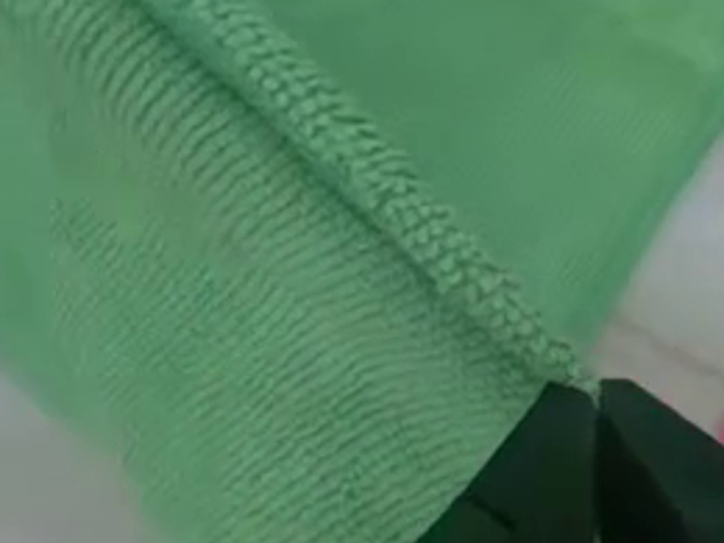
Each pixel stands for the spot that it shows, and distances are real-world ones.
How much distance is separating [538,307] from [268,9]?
9.2 cm

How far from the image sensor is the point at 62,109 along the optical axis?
211 millimetres

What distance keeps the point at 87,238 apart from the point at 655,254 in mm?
127

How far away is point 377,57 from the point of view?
20.8cm

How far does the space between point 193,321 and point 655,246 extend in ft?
0.34

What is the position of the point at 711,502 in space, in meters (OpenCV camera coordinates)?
(0.028, 0.019, 0.069)

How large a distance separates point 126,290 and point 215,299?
0.02 metres

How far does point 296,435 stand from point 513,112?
3.38 inches

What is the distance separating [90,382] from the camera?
21.5 cm

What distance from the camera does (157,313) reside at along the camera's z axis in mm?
207

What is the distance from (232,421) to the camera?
20.1cm

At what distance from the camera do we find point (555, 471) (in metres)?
0.08

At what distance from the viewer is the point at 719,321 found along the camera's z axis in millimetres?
195

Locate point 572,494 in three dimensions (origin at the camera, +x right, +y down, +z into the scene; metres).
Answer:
(0.017, 0.018, 0.073)

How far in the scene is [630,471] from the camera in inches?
3.11

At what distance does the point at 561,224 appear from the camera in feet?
0.66

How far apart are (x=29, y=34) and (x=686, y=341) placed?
0.529ft

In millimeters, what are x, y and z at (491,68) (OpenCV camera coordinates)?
(30, -47, 205)
